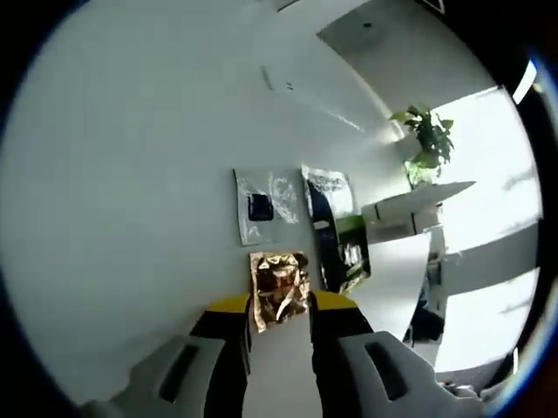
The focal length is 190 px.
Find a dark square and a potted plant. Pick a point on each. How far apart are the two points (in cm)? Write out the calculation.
Dark square: at (266, 206), depth ≈ 15.5 cm
Potted plant: at (425, 139), depth ≈ 65.6 cm
Gap in the image plane ≈ 79.2 cm
Depth gap = 65.6 - 15.5 = 50.1 cm
Total distance = √(gap in the image plane² + depth gap²) = √(79.2² + 50.1²) = 93.7 cm
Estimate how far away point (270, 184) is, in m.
0.165
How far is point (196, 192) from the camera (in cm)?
12.0
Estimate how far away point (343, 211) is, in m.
0.224
